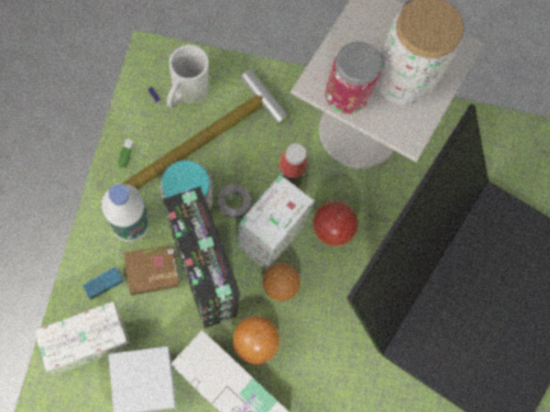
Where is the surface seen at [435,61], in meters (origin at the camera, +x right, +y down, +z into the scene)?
(0.200, -0.182, 0.971)

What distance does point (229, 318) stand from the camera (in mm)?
1225

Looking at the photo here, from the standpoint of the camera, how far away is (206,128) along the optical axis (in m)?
1.313

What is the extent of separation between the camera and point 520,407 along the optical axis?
122.7cm

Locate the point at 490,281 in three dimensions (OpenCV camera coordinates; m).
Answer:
(0.345, 0.120, 1.279)

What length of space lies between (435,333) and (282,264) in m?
0.264

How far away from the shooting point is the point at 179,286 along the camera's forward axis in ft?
4.081

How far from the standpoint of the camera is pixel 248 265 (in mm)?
1271

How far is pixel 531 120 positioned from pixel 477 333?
39.5 centimetres

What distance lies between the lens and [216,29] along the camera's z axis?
2.122 m

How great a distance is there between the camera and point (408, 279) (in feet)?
3.946

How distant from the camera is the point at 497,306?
1.268 m

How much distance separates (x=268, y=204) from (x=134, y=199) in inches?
8.05

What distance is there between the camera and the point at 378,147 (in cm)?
133.8

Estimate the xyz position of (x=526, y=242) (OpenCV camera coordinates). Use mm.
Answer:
(409, 59, 1303)
